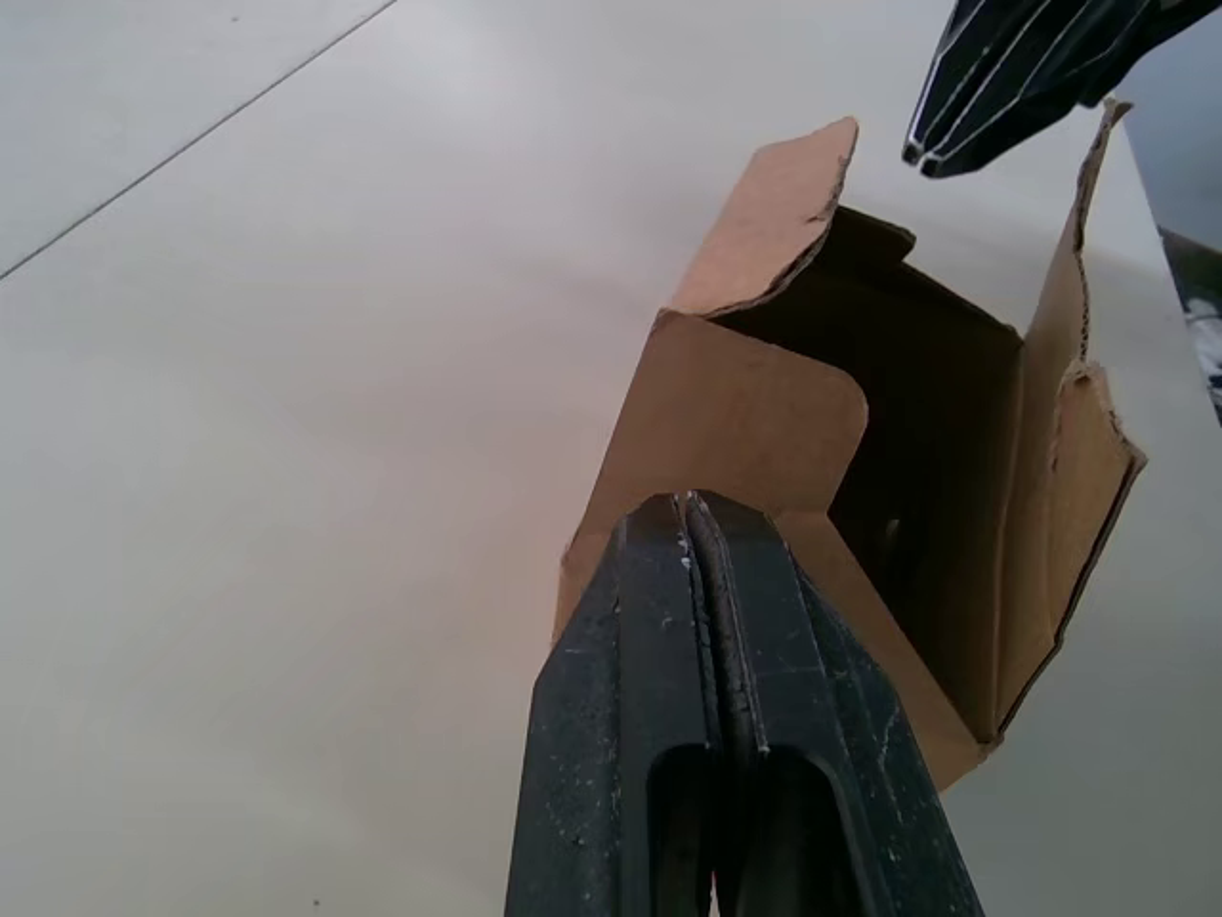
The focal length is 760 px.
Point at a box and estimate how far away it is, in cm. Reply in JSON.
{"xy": [766, 371], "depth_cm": 10.0}
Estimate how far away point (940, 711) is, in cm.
10.1
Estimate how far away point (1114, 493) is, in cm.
8.5
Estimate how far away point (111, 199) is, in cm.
25.1
